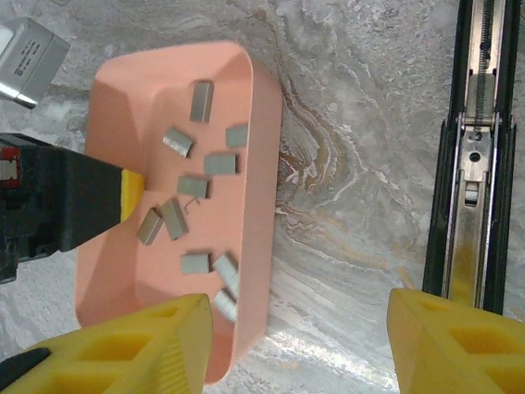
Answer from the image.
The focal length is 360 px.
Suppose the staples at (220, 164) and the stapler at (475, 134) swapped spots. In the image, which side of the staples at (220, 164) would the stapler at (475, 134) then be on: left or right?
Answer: left
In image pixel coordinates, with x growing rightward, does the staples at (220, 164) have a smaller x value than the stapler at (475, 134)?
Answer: yes
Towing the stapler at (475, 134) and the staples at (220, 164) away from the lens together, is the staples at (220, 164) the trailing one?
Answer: no
